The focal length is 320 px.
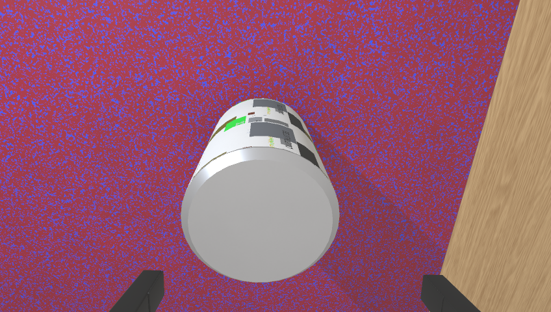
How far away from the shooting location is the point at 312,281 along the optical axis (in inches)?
11.83

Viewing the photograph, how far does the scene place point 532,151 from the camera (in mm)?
1298

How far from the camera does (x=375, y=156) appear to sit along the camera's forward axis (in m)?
0.254

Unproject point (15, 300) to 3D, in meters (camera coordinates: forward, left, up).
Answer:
(0.295, 0.242, -0.134)

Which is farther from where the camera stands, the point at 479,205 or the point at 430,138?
the point at 479,205

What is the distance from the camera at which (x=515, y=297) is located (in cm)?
160.2

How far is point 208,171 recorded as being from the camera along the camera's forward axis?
135mm

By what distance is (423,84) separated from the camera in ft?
0.768

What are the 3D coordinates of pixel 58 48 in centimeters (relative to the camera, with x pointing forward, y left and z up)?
(21.5, 14.7, 7.3)

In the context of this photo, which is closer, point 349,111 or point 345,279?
point 349,111

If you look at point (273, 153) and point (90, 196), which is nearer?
point (273, 153)

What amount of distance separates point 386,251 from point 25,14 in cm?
33.1

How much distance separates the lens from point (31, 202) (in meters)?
0.257

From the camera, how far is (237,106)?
21.8 cm

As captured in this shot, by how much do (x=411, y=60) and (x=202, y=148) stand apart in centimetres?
16.8

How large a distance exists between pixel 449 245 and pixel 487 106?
4.756ft

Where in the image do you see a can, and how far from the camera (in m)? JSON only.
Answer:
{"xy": [260, 196], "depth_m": 0.139}
